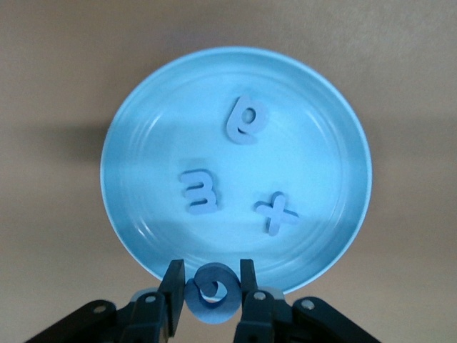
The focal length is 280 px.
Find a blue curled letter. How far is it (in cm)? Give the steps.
Pixel: (218, 312)
Edge pixels: (194, 314), (234, 273)
Span in pixels = sqrt((234 - 194)**2 + (314 - 273)**2) = 57 px
True span ~ 3.1 cm
Distance from the camera = focal length * true span / span in pixels = 280 * 3.1 / 57 = 15.2 cm
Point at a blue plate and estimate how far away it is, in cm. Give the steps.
Pixel: (307, 156)
Edge pixels: (103, 152), (370, 181)
Span in pixels = sqrt((370 - 103)**2 + (181 - 152)**2) = 269 px
True span ~ 18.9 cm
Distance from the camera = focal length * true span / span in pixels = 280 * 18.9 / 269 = 19.7 cm
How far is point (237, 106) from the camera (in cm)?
19.8
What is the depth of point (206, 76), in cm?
19.1
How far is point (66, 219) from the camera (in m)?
0.245
